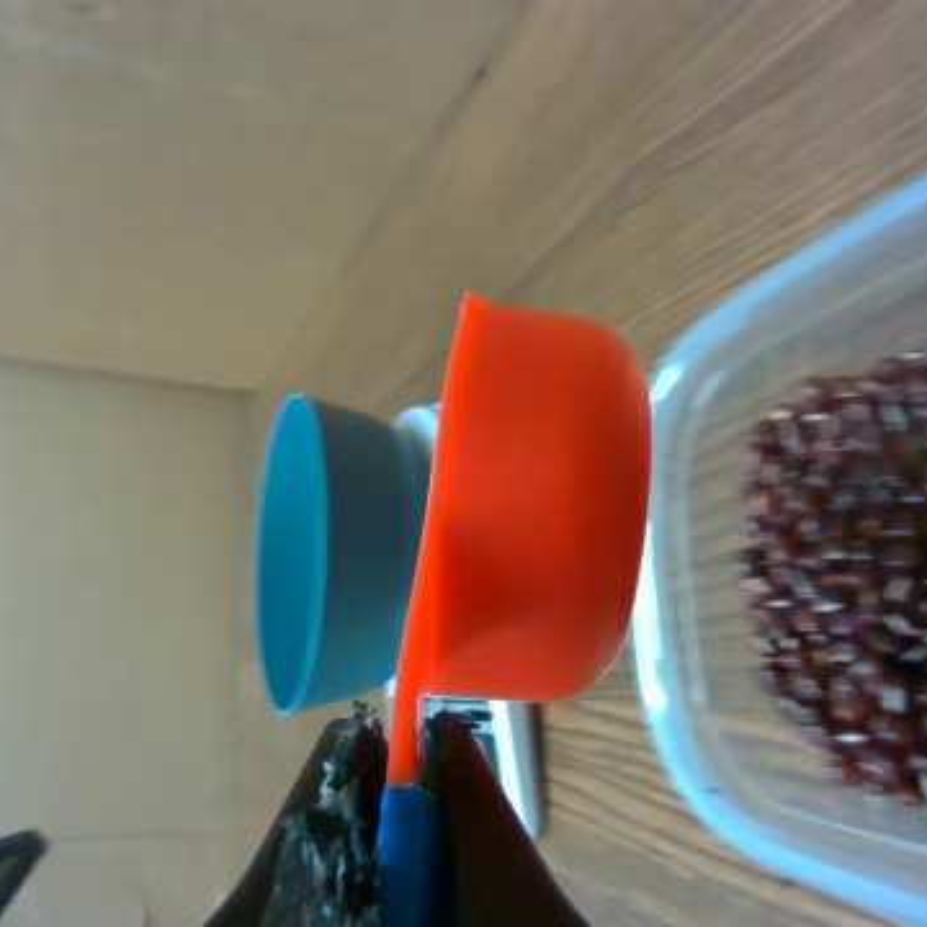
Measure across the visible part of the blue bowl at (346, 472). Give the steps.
Physical size ~ 14.1 cm
Opposite edges: (311, 705), (355, 413)
Size in pixels = sqrt((355 - 311)**2 + (705 - 413)**2) = 295 px
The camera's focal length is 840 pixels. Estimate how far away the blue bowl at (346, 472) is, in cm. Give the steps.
Distance from the camera = focal length * physical size / size in pixels = 840 * 14.1 / 295 = 40.1 cm
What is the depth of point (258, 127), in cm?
57.9
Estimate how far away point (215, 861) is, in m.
1.127
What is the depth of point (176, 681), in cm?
114.8
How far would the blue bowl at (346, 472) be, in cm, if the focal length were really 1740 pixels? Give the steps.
Distance from the camera = focal length * physical size / size in pixels = 1740 * 14.1 / 295 = 83.2 cm
